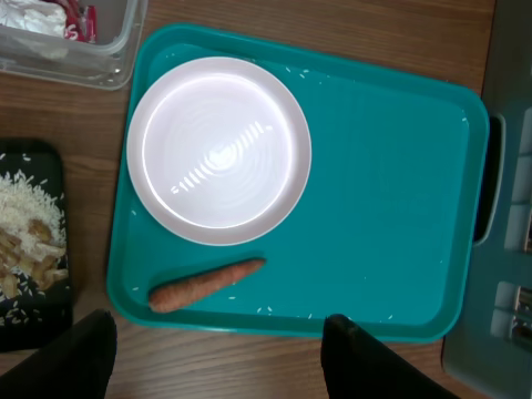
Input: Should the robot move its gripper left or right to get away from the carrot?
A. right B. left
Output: A. right
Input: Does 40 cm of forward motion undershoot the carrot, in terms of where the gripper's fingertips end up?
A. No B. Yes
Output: A. No
